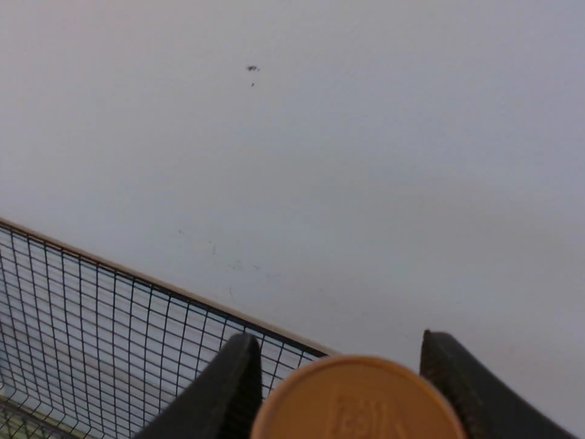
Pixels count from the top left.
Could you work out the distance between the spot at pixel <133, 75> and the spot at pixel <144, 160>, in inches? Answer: The distance separating the spot at pixel <133, 75> and the spot at pixel <144, 160> is roughly 2.0 inches.
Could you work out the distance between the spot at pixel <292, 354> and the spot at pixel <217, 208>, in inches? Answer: The distance separating the spot at pixel <292, 354> and the spot at pixel <217, 208> is roughly 4.6 inches.
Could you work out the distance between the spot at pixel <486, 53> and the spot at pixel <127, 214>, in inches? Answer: The distance separating the spot at pixel <486, 53> and the spot at pixel <127, 214> is roughly 9.2 inches.
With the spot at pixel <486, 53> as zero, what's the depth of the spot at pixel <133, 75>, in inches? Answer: From the viewpoint, the spot at pixel <133, 75> is farther than the spot at pixel <486, 53> by approximately 2.6 inches.
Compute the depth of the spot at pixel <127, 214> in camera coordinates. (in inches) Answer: Seen from the camera, the spot at pixel <127, 214> lies at a depth of 14.1 inches.
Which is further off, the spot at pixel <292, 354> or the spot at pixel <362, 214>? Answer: Between the spot at pixel <362, 214> and the spot at pixel <292, 354>, the one that lies farther from the camera is the spot at pixel <292, 354>.
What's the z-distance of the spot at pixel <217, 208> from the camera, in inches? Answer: The camera depth at the spot at pixel <217, 208> is 12.9 inches.
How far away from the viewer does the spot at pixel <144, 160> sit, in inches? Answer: The photo places the spot at pixel <144, 160> at a depth of 12.9 inches.
